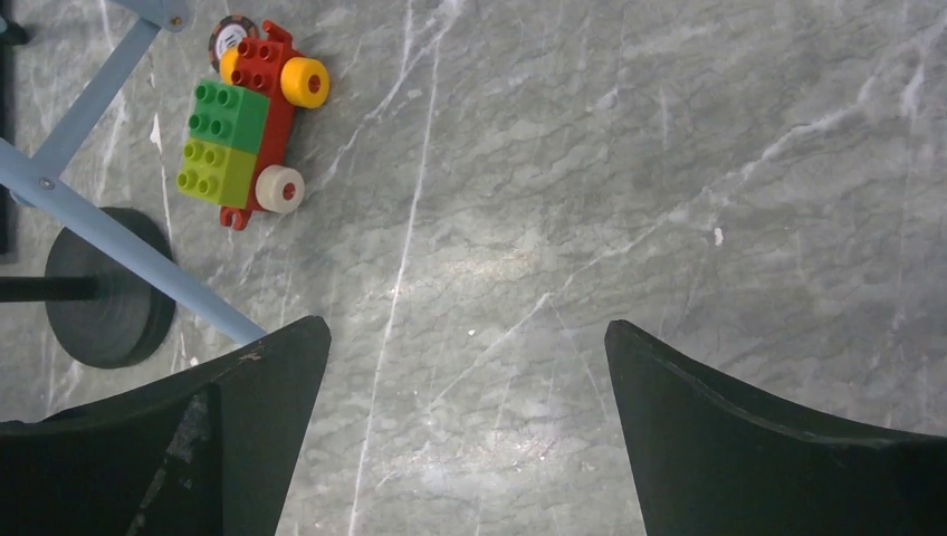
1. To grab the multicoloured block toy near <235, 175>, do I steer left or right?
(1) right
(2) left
(2) left
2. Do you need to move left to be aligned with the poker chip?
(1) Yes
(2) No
(1) Yes
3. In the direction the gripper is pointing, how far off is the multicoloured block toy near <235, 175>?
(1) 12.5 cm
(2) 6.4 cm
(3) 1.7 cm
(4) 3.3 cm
(1) 12.5 cm
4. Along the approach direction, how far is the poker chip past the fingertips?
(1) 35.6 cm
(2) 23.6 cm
(2) 23.6 cm
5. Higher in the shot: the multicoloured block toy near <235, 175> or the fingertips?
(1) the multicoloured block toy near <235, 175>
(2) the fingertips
(1) the multicoloured block toy near <235, 175>
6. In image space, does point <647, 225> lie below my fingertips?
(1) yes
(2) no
(2) no
